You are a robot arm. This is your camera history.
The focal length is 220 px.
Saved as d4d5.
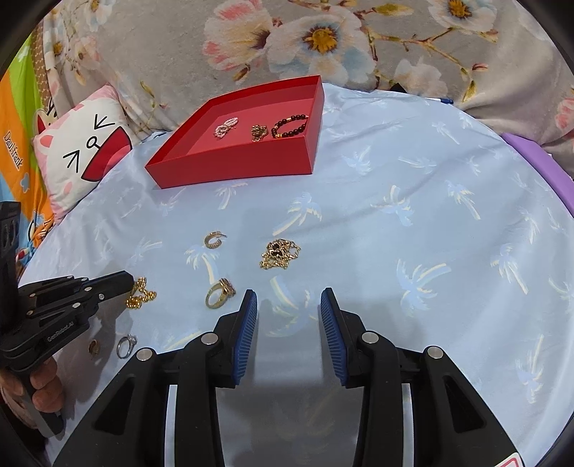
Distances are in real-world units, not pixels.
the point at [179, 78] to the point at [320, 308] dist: 61.1 centimetres
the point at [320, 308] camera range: 13.7 centimetres
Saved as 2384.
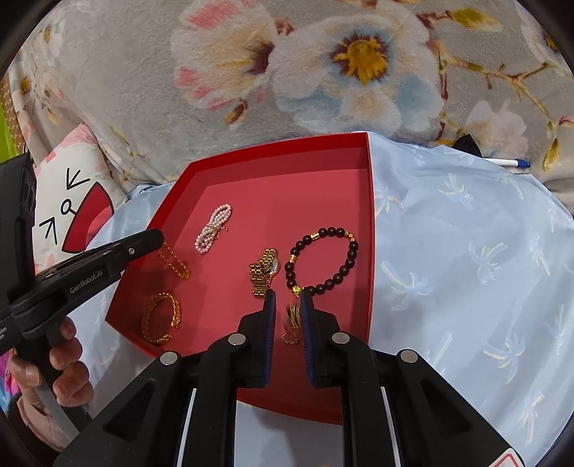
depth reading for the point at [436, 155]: 22.9 centimetres
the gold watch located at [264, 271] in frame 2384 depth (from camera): 19.1 centimetres
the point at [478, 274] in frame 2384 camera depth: 13.5 centimetres
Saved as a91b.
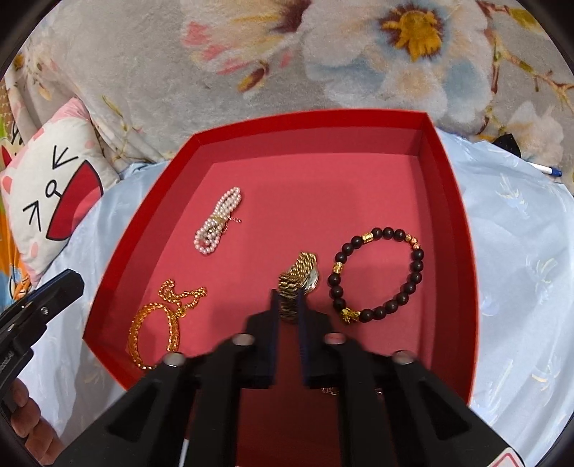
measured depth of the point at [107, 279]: 13.7 centimetres
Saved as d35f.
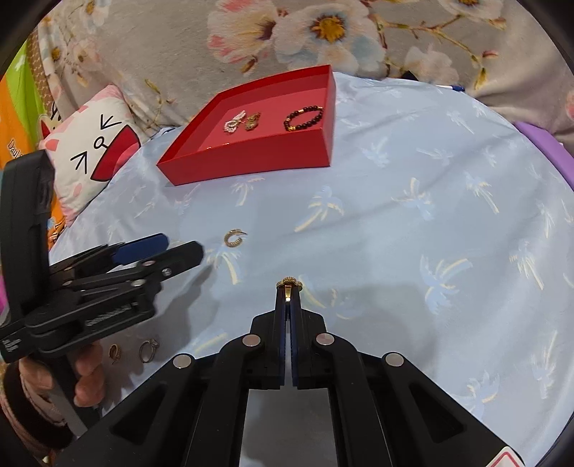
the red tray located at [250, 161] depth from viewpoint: 24.3 centimetres
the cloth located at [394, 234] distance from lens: 15.8 centimetres
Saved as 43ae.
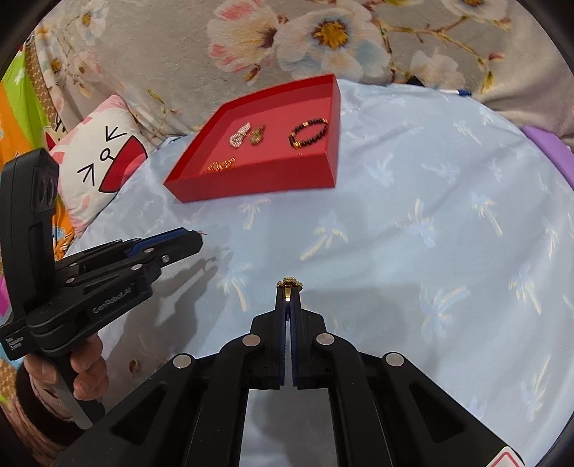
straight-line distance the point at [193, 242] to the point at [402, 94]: 39.8 centimetres
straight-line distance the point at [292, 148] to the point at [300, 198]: 10.2 centimetres
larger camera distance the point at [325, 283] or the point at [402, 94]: the point at [402, 94]
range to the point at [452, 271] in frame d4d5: 13.0 centimetres
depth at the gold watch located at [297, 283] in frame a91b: 13.5 centimetres
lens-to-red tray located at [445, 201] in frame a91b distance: 11.2 centimetres
